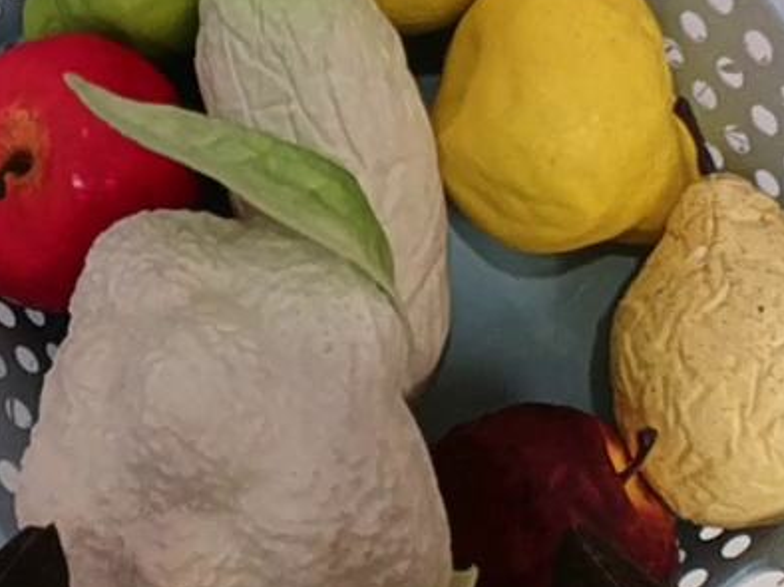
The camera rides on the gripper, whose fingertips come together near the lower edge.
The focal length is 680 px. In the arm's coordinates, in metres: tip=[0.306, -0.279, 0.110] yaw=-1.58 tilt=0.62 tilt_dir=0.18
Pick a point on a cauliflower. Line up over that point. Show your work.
Cauliflower: at (229, 472)
Spot straight below the gripper: (308, 567)
Error right in the image: about -0.011 m
Error up in the image: about 0.015 m
Image right, in the arm's axes = (cos(yaw), sin(yaw)) = (cos(-1.58), sin(-1.58)) = (-0.009, -1.000)
Image up, in the arm's axes = (-sin(yaw), cos(yaw)) = (1.000, -0.009)
Move = error right * image right + error up * image up = -0.011 * (-0.009, -1.000) + 0.015 * (1.000, -0.009) = (0.015, 0.011) m
Goal = tip + move = (0.306, -0.279) + (0.015, 0.011) = (0.321, -0.268) m
Length of the move = sqrt(0.015^2 + 0.011^2) = 0.019 m
Lined up before the move (within 0.02 m)? 0.019 < 0.02, so yes
